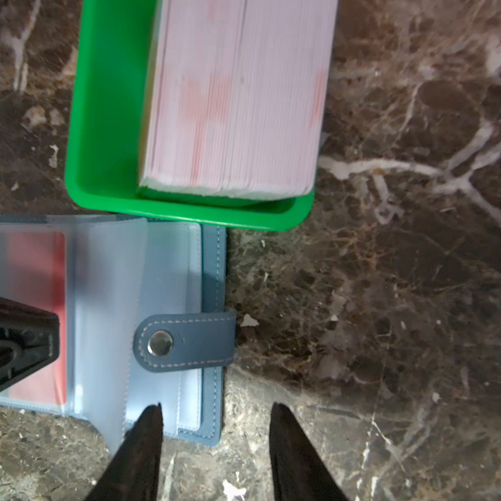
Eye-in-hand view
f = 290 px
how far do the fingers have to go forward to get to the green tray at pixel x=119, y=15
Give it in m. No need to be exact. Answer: Close to 0.09 metres.
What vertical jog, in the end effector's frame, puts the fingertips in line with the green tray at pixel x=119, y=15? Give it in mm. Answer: In the gripper's own frame, the vertical correction needed to align with the green tray at pixel x=119, y=15 is 120 millimetres up.
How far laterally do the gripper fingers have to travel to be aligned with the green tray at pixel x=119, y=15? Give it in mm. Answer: For the green tray at pixel x=119, y=15: 42 millimetres to the left.
